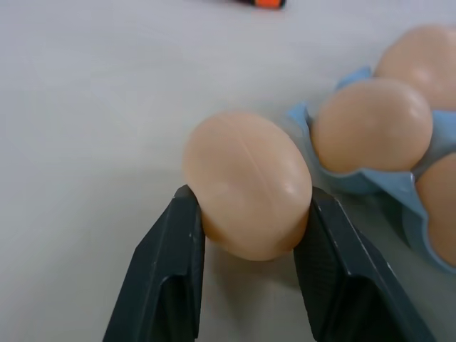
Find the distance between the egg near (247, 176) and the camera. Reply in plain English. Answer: The egg near (247, 176) is at a depth of 7.4 cm.
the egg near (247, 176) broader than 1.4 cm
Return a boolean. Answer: true
